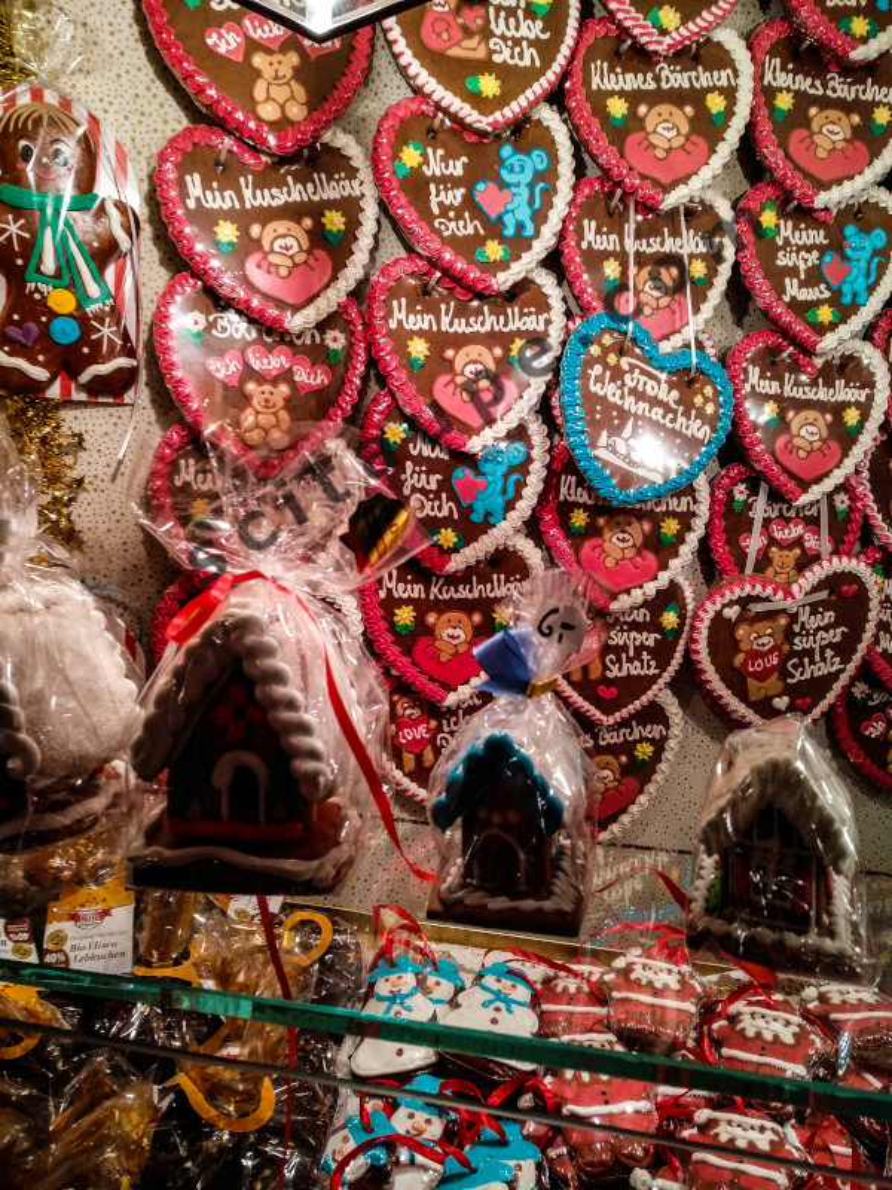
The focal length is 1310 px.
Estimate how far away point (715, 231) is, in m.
1.08
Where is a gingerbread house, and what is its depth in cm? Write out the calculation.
Pixel: (249, 748)
Opposite edges: (231, 597), (266, 870)
Span in pixels = √((266 − 231)² + (870 − 597)²) = 275 px
True span ≈ 13.4 cm
Distance from the camera = focal length × true span ÷ span in pixels = 1310 × 13.4 ÷ 275 = 63.8 cm
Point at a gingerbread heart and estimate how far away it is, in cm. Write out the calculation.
Pixel: (271, 220)
Opposite edges: (155, 173), (366, 262)
Span in pixels = √((366 − 155)² + (262 − 173)²) = 229 px
True span ≈ 16.6 cm
Distance from the camera = focal length × true span ÷ span in pixels = 1310 × 16.6 ÷ 229 = 95.0 cm
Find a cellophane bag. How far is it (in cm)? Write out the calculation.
Pixel: (271, 680)
Opposite edges: (235, 890), (324, 444)
Span in pixels = √((324 − 235)² + (890 − 444)²) = 455 px
True span ≈ 22.4 cm
Distance from the camera = focal length × true span ÷ span in pixels = 1310 × 22.4 ÷ 455 = 64.5 cm
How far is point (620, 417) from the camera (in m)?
1.04
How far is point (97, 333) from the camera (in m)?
0.90
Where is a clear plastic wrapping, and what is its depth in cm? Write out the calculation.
Pixel: (518, 777)
Opposite edges: (500, 925), (544, 574)
Span in pixels = √((544 − 500)² + (925 − 574)²) = 354 px
True span ≈ 19.7 cm
Distance from the camera = focal length × true span ÷ span in pixels = 1310 × 19.7 ÷ 354 = 72.9 cm
